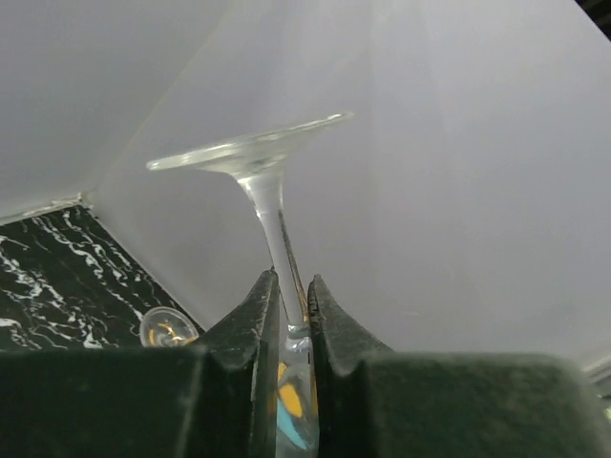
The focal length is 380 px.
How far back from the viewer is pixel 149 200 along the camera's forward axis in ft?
2.959

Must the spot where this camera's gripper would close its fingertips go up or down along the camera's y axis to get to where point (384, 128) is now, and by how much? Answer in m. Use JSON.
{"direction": "up", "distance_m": 0.212}

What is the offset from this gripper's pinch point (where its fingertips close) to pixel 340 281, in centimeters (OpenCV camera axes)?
(9.3, 8.9, 66.8)

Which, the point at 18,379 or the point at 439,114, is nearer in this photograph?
the point at 18,379

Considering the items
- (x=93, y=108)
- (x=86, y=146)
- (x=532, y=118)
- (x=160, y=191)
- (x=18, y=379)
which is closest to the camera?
(x=18, y=379)

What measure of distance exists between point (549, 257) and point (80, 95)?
2.940 ft

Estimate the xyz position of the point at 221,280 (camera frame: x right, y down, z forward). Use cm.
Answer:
(-18.3, 11.7, 90.0)

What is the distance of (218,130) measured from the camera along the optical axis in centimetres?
80.3

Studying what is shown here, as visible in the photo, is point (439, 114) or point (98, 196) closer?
point (439, 114)

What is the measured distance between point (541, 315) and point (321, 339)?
810 mm

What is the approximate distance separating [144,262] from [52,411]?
954mm

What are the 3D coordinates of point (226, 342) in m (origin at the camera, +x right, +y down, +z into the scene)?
(-0.015, 0.023, 0.078)

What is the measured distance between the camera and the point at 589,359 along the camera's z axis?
72.2 cm

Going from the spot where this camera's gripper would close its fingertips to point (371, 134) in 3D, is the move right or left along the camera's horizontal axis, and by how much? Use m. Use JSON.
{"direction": "right", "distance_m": 0.141}

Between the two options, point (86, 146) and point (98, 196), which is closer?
point (86, 146)

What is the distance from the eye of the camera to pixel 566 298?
0.702 m

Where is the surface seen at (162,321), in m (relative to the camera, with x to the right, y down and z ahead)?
(-0.138, 0.091, 0.381)

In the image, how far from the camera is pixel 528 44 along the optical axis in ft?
1.978

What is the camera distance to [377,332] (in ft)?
2.725

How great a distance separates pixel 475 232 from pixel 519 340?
249 mm

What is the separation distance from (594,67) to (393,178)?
0.355m

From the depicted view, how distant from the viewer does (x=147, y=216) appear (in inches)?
35.96

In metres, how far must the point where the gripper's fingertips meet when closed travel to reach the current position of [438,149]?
0.620

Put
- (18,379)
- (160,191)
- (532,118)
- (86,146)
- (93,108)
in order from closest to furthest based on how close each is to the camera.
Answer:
(18,379) → (532,118) → (93,108) → (86,146) → (160,191)

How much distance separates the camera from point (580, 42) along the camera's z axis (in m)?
0.585

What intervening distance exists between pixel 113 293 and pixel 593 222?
930mm

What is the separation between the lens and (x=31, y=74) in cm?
54.2
